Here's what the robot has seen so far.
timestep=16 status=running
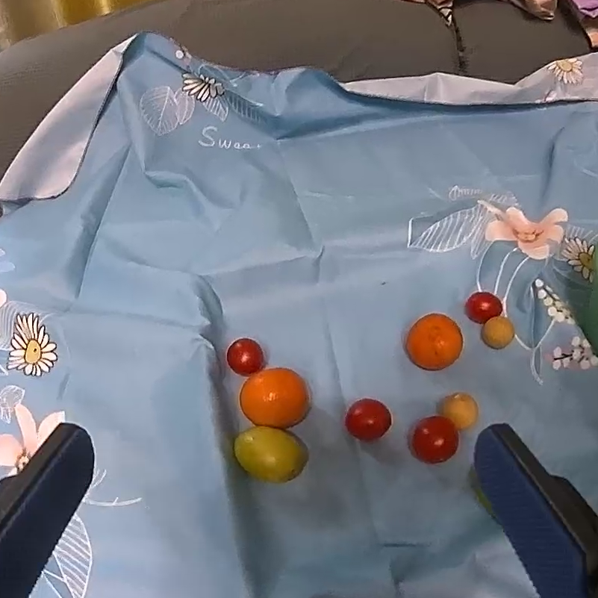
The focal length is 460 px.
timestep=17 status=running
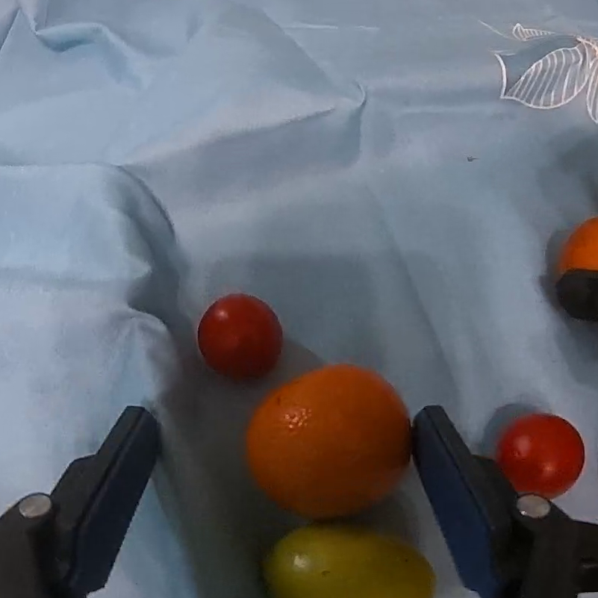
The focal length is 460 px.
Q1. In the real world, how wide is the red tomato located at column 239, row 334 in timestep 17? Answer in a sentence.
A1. The span of the red tomato located at column 239, row 334 in timestep 17 from edge to edge is 2.7 cm.

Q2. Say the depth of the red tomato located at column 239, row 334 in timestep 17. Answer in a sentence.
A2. From where the picture was taken, the red tomato located at column 239, row 334 in timestep 17 is about 14.0 cm away.

